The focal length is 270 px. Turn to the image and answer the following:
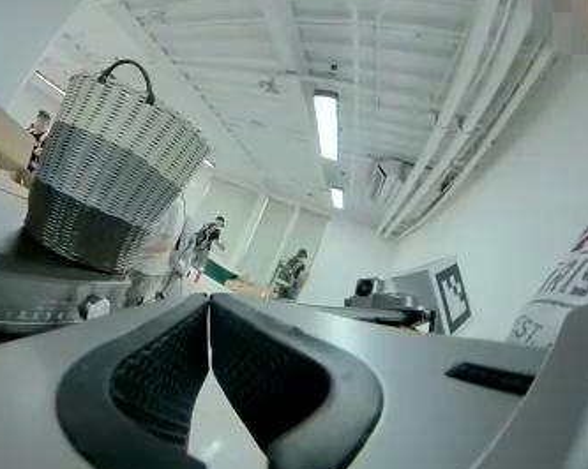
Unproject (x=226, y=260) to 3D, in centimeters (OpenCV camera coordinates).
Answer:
(-133.6, 55.5, 545.3)

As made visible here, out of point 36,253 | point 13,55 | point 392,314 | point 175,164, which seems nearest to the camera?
point 392,314

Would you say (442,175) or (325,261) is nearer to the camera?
(442,175)

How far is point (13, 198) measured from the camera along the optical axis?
20.02 inches

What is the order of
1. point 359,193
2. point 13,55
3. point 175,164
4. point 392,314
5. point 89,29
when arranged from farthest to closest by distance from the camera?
point 359,193, point 89,29, point 13,55, point 175,164, point 392,314

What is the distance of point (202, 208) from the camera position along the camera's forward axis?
543.7 centimetres

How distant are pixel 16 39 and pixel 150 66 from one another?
6.374 feet

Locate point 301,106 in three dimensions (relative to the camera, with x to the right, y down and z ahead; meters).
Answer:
(0.116, -1.178, 2.360)

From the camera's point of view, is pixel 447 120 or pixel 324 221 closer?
pixel 447 120

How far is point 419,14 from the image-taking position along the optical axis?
125.7cm

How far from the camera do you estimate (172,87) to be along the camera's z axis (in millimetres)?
2724

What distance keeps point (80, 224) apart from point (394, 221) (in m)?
4.427

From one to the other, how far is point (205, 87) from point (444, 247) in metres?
3.328

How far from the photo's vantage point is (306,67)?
1999 mm

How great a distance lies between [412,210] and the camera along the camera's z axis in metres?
3.903

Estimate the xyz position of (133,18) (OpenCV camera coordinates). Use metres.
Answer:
(-1.471, -2.120, 1.714)

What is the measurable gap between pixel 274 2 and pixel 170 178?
58.22 inches

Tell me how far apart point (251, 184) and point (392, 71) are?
385.2 cm

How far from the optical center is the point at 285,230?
5545mm

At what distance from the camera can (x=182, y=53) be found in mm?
2225

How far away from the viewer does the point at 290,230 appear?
557.2 centimetres

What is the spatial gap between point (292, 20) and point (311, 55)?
1.287 ft

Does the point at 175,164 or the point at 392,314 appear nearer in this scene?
the point at 392,314
